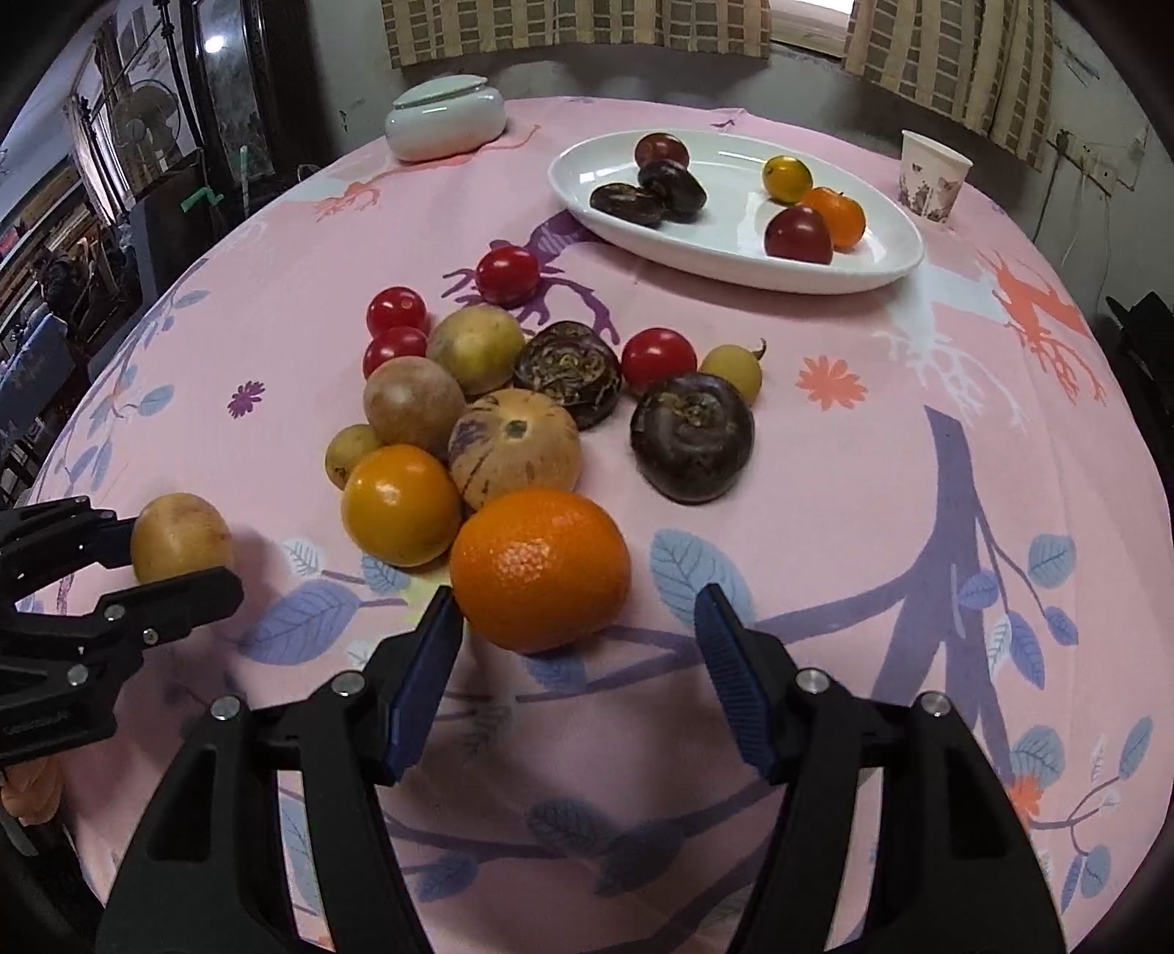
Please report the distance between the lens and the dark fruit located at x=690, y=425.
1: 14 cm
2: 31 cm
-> 1
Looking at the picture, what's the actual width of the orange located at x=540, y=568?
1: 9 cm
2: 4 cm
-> 2
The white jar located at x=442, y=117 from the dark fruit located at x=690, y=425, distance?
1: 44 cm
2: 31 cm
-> 1
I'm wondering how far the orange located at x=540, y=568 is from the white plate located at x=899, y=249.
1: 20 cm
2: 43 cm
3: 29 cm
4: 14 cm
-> 3
